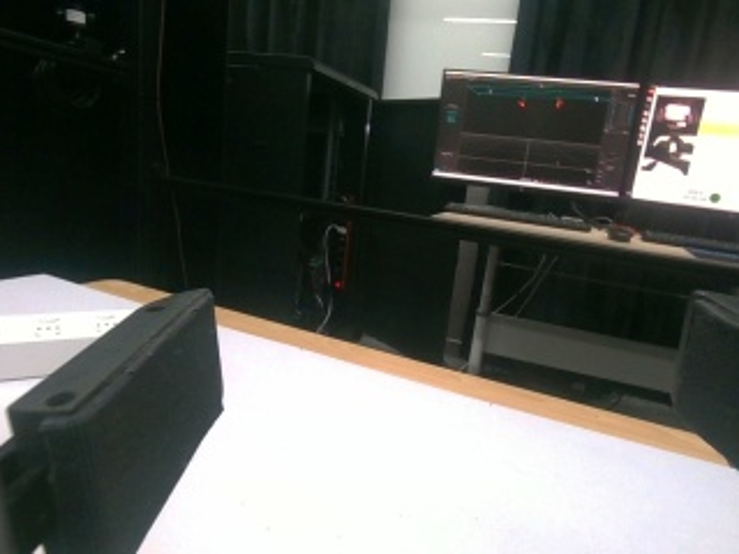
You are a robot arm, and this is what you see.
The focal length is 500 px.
From the viewpoint of this photo, the point at (737, 245) is 1.32 metres away.
From the viewpoint of this photo, the point at (426, 238) is 2.16 metres away.
From the viewpoint of this photo, the point at (458, 453) is 0.36 metres away.
From the viewpoint of this photo, the point at (419, 388) is 0.47 metres away.
From the viewpoint of this photo, the point at (72, 245) is 1.55 metres away.
From the viewpoint of this photo, the point at (532, 61) is 2.14 metres away.
